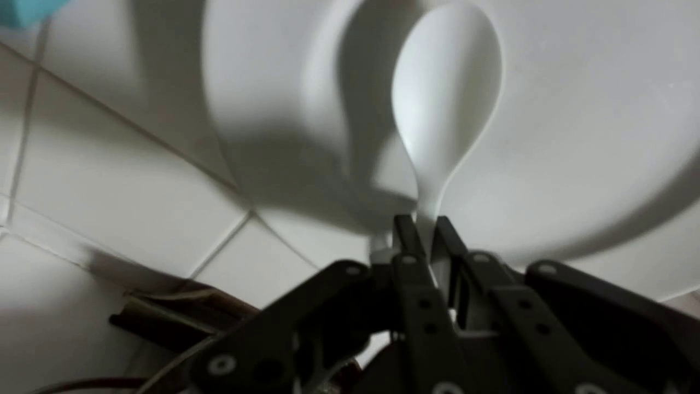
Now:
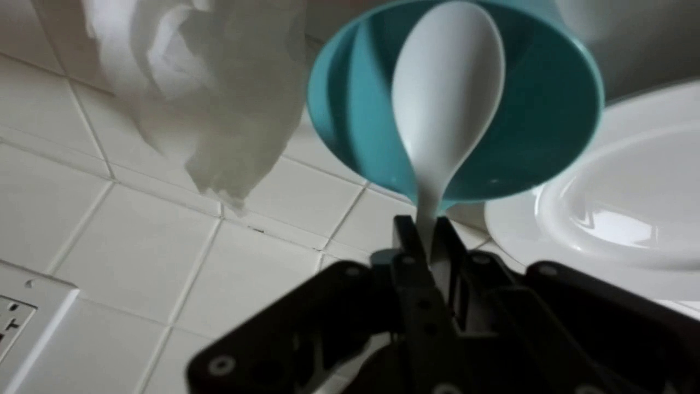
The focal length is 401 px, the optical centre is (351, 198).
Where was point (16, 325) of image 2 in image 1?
out of view
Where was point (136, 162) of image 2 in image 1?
out of view
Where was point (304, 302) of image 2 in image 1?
on the gripper
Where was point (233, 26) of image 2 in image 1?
out of view
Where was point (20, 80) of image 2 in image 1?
out of view
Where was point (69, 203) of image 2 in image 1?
out of view
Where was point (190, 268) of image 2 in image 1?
out of view
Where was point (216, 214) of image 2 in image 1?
out of view
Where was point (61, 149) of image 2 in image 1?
out of view
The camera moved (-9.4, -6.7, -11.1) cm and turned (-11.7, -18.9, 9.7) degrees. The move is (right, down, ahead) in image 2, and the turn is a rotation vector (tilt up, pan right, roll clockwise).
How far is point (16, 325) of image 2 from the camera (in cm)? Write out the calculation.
In image 1: out of view, so can't triangulate
Depth by eye ≈ 32.3 cm
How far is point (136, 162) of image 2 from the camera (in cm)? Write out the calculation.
In image 1: out of view, so can't triangulate
Depth by eye ≈ 35.6 cm
